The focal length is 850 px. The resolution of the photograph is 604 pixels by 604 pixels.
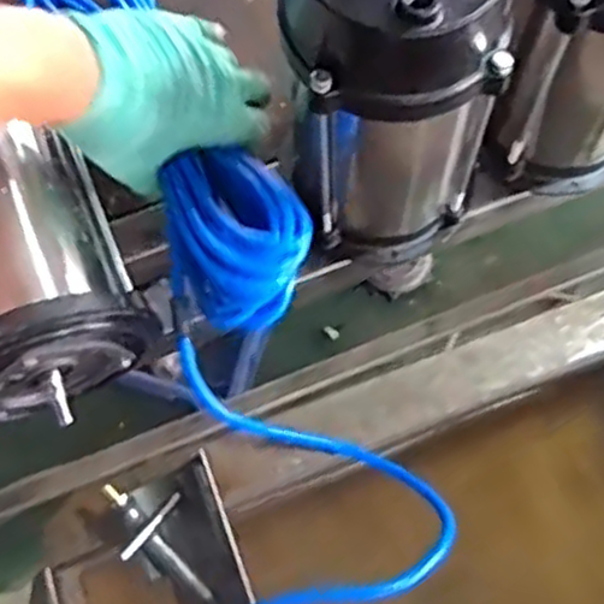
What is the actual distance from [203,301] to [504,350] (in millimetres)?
220

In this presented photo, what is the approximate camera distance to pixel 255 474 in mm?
584

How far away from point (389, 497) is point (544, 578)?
15.8 cm

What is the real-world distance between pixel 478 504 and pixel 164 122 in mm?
452

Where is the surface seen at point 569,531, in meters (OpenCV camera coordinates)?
(0.233, 0.198, 0.750)

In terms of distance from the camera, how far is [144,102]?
1.618ft

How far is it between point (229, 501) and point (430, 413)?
15.0cm

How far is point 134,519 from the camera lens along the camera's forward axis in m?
0.54

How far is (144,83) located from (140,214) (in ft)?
0.53

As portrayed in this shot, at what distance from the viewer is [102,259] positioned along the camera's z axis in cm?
52.4

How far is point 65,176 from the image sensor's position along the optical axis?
1.790ft

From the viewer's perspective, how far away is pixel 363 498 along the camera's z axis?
72.1 centimetres

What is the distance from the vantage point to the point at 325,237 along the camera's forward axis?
1.989ft

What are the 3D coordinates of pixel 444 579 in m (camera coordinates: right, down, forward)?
(0.125, 0.241, 0.758)

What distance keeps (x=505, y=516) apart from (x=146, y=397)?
2.129ft

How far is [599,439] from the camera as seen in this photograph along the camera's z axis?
0.75 m

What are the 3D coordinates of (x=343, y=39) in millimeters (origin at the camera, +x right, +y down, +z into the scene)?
(20, -129, 412)

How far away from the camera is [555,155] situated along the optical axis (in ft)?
2.00
